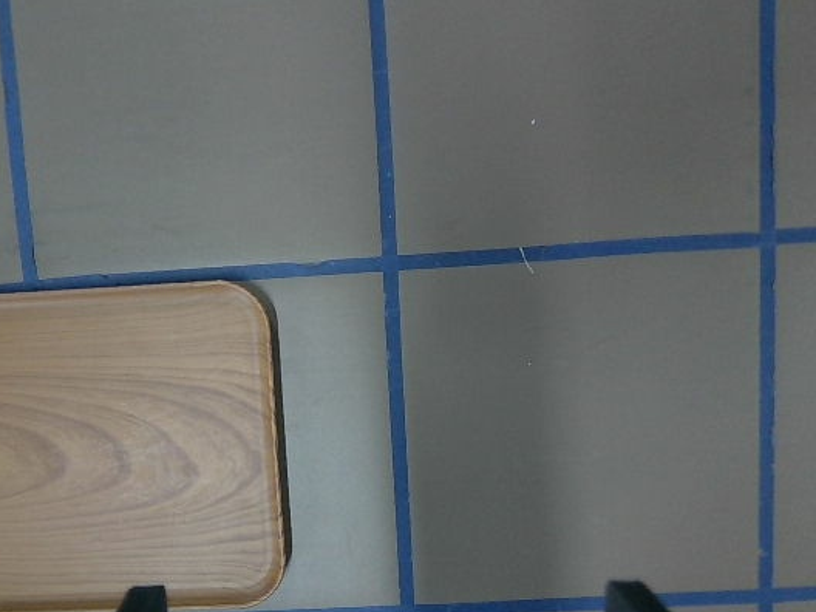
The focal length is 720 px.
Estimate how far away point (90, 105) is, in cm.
47.5
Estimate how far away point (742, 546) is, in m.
0.484
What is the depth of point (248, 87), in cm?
46.9
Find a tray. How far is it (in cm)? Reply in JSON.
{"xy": [65, 448], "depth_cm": 49.8}
